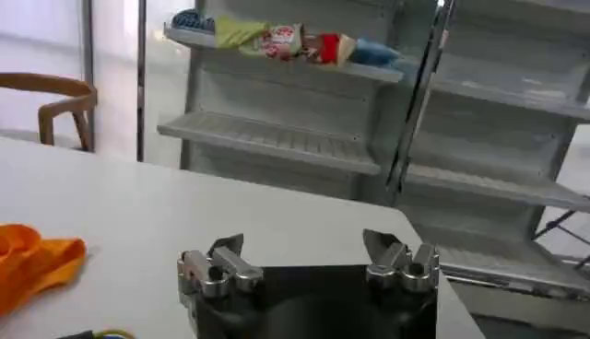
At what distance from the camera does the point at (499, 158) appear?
The camera is 1.54 m from the point at (499, 158).

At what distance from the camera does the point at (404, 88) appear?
The camera is 1.11 m from the point at (404, 88).

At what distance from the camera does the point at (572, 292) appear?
The camera is 1.27 m from the point at (572, 292).

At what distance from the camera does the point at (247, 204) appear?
The camera is 0.57 m from the point at (247, 204).

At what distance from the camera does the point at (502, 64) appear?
The camera is 1.41 m from the point at (502, 64).

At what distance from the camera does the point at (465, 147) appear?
The camera is 1.53 m from the point at (465, 147).

